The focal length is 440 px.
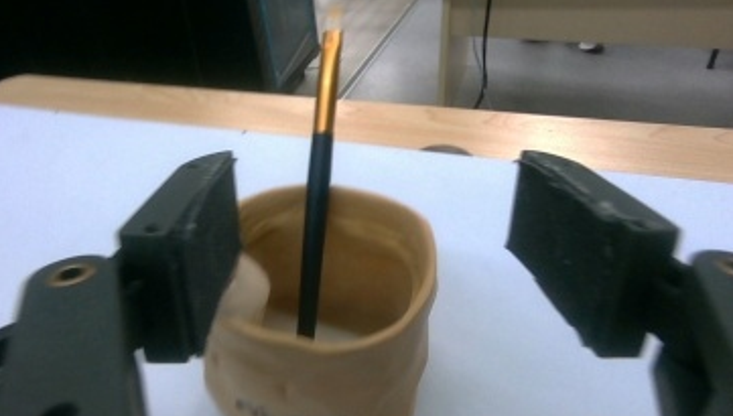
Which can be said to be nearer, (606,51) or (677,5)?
(677,5)

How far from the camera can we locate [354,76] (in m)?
2.013

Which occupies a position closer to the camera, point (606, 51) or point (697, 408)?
point (697, 408)

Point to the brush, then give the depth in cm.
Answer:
(317, 169), 15.1 cm

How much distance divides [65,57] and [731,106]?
7.307 feet

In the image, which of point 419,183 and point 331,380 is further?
point 419,183

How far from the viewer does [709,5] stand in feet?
3.835

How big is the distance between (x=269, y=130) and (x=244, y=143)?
0.159 feet

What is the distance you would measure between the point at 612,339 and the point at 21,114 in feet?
1.625

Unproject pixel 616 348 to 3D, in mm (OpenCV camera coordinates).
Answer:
(44, 25, 81)

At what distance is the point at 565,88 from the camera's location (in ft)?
5.967

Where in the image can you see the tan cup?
(325,307)

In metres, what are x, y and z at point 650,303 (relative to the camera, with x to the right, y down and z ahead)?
(0.048, 0.016, 0.077)

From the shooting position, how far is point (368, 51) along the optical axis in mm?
2222

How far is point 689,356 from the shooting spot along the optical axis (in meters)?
0.068

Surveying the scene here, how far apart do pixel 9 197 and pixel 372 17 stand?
2.626m

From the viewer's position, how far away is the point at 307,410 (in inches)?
5.15

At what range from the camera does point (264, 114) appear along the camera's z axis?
40.1 centimetres

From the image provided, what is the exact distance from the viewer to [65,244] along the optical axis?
258mm
